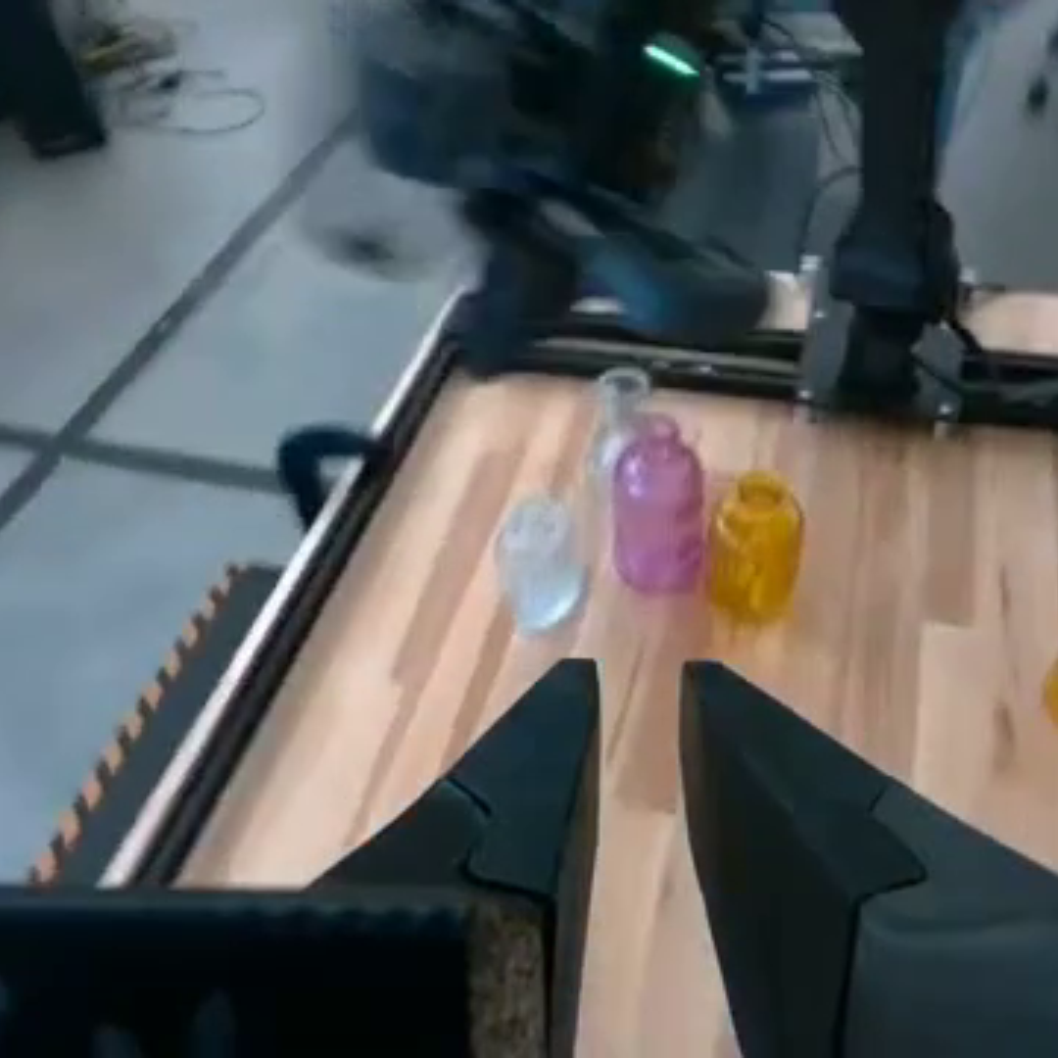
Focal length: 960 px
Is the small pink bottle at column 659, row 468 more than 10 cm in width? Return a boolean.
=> False
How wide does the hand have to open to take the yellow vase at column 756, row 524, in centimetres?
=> About 5.8 cm across.
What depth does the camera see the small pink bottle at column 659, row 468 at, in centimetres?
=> 61.4 cm from the camera.
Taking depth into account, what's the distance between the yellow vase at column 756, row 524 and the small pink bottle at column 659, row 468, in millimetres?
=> My estimate is 71 mm.
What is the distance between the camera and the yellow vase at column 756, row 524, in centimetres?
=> That's 60.2 cm.
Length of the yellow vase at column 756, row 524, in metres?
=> I make the yellow vase at column 756, row 524 about 0.101 m.
